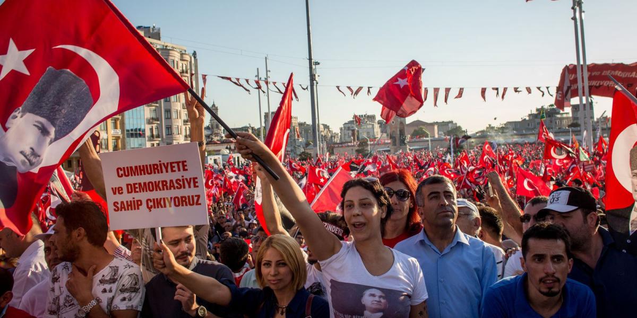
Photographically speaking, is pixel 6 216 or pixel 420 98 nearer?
pixel 6 216

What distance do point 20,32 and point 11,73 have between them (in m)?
0.24

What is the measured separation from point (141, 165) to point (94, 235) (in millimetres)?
546

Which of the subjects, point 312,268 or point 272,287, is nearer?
point 272,287

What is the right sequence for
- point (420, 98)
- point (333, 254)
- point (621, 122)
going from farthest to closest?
point (420, 98) → point (621, 122) → point (333, 254)

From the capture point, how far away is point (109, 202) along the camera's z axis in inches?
118

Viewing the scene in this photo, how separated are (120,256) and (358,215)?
1.63 m

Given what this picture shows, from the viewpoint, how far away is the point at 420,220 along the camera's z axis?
13.5 ft

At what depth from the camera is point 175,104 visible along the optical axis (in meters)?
71.1

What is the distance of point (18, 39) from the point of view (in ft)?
10.3

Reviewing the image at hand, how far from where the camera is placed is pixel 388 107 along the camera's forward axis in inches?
523

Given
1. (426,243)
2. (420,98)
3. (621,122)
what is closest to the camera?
(426,243)

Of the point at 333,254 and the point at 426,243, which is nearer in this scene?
the point at 333,254

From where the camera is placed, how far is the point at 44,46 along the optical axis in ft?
10.4

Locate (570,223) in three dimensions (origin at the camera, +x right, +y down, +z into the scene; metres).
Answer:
(1.54, 0.39, 3.39)

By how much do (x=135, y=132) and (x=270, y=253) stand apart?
6074 centimetres

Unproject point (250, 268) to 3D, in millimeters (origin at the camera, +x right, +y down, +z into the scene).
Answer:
(-763, 1226, 6207)

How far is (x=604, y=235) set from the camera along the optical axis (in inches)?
133

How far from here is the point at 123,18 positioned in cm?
295

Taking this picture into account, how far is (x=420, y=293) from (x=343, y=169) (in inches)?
160

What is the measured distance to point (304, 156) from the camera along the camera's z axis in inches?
2361

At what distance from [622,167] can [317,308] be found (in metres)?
2.53

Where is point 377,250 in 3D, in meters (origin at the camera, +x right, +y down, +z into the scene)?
(0.30, 0.46, 2.78)
